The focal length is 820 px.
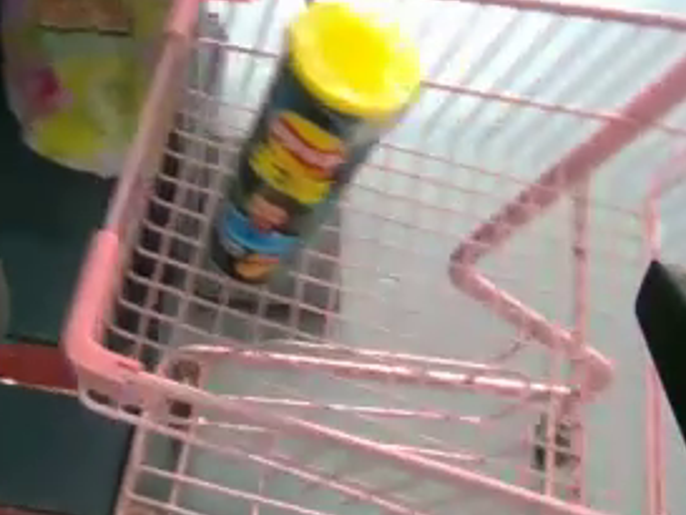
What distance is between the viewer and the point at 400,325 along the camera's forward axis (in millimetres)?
1240

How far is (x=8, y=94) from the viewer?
0.674 m

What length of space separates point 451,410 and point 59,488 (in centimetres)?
55.2

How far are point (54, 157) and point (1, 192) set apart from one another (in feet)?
0.172

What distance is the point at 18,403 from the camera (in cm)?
96.1

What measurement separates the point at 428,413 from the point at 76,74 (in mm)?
720

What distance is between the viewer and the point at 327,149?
43.0cm

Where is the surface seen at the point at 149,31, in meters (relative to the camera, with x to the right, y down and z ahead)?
(-0.144, -0.166, 0.605)

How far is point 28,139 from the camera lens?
26.76 inches

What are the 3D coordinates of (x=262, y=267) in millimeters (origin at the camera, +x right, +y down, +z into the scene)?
(-55, 7, 542)

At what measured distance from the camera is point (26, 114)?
661 millimetres

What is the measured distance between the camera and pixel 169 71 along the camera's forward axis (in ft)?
1.639

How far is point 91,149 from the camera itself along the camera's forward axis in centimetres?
66.3

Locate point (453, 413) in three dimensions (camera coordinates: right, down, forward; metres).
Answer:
(0.153, 0.225, 1.186)

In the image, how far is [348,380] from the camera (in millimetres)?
1131
